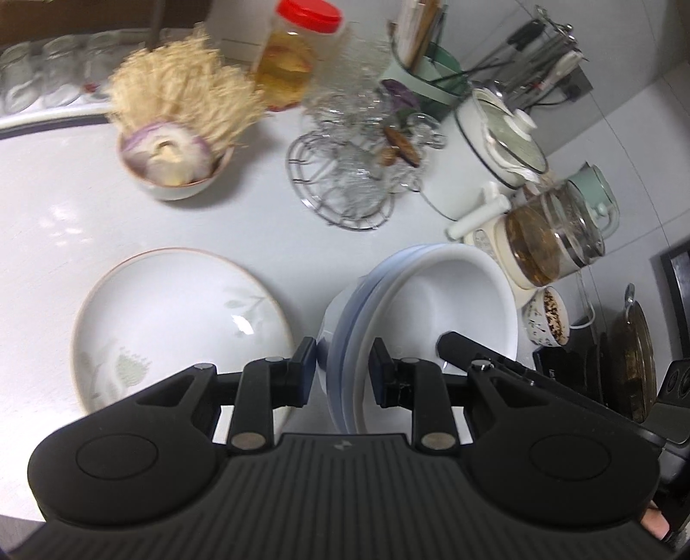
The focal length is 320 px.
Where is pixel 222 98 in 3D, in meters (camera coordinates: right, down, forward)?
(-0.122, -0.172, 0.274)

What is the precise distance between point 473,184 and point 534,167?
10.4 cm

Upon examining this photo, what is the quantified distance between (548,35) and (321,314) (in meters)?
0.622

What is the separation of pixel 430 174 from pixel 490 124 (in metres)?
0.135

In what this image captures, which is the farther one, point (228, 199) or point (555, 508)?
point (228, 199)

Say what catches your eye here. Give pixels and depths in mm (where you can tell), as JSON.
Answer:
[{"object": "red-lidded jar", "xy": [289, 64], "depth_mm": 378}, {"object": "speckled cup", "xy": [548, 316]}, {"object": "white pot", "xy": [487, 146], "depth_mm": 409}, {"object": "glass kettle", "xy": [548, 232]}, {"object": "straw brush", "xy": [183, 86], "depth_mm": 245}]

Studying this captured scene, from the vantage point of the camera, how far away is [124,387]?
0.213 metres

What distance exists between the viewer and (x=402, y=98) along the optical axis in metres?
0.379

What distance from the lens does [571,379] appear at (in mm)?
586

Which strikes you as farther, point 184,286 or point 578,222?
point 578,222

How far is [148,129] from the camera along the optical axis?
0.724 ft

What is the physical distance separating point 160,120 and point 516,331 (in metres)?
0.322

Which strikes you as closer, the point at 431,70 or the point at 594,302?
the point at 431,70

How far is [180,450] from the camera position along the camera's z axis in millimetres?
52

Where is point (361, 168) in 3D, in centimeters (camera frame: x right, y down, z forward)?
(1.9, -11.2, 34.1)

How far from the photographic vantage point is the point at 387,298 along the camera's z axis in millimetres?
124

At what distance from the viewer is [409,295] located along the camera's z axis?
0.620 ft

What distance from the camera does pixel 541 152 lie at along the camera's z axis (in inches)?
17.82
